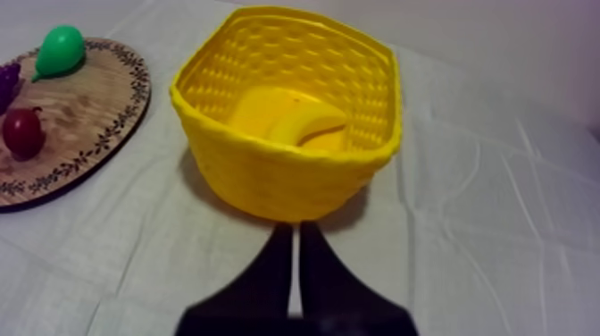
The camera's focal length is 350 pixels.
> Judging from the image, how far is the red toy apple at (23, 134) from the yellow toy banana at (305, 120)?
~31.7 cm
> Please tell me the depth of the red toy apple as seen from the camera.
~26.3 cm
